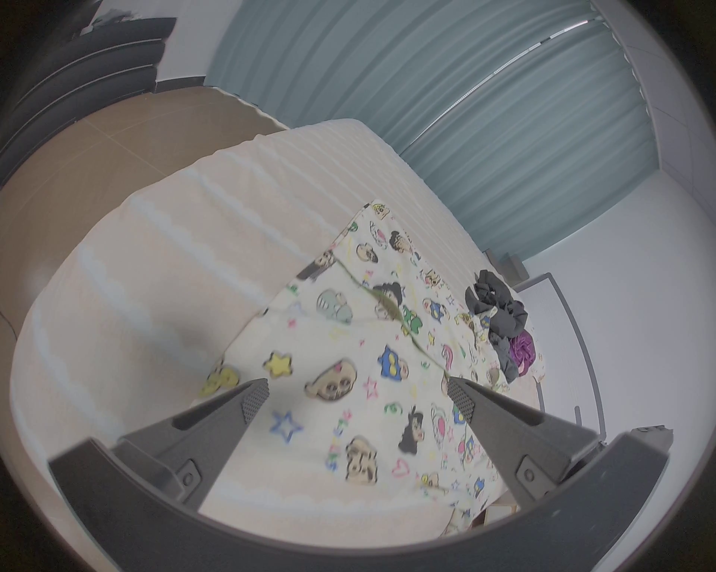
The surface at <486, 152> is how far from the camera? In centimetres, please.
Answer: Its depth is about 104 centimeters.
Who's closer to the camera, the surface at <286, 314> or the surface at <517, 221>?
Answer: The surface at <286, 314>.
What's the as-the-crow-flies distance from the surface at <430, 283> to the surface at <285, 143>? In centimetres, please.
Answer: I'd say 42 centimeters.
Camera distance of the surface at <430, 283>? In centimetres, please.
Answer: Estimated at 40 centimeters.
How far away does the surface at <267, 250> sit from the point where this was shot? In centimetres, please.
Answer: Close to 19 centimeters.
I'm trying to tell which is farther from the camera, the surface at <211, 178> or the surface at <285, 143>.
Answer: Looks like the surface at <285, 143>.
